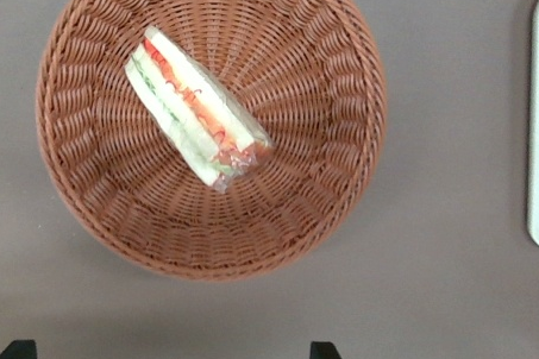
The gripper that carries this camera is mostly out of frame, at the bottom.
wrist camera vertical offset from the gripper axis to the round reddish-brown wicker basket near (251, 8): up by 0.176 metres
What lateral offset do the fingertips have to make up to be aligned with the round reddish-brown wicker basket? right by 0.048 metres
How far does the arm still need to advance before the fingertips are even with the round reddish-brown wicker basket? 0.267 metres
